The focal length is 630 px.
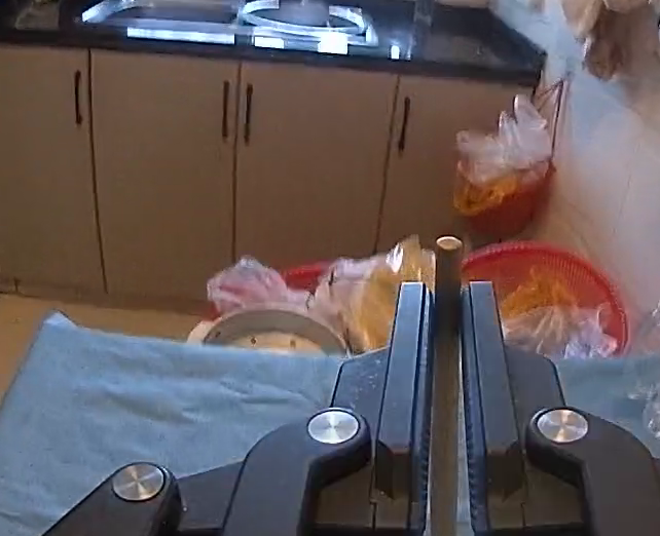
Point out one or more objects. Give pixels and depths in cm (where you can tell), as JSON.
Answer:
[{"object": "wooden chopstick", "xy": [445, 441]}, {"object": "blue cloth", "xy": [124, 420], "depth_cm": 52.1}]

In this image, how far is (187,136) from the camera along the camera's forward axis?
145.8 cm

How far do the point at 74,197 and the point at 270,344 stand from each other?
878 mm

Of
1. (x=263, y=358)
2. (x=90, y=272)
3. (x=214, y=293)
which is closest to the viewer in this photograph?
(x=263, y=358)

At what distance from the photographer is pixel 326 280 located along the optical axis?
98.2 centimetres

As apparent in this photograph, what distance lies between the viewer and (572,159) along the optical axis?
1217 mm

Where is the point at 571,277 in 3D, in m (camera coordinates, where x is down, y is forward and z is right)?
(0.024, 0.984, 0.390)

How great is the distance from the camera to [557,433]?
0.080 m

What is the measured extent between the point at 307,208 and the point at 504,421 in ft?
4.905

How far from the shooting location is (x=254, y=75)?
1.380m

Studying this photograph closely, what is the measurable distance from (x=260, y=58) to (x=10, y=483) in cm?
112.6

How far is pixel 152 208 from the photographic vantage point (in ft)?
5.135

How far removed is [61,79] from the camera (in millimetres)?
1370

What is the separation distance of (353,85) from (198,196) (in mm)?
474

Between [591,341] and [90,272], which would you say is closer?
[591,341]

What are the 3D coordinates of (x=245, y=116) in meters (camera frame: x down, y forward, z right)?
(-0.344, 1.434, -0.202)

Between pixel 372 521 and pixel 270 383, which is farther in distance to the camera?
pixel 270 383

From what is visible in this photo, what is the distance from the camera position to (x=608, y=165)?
1.065 metres
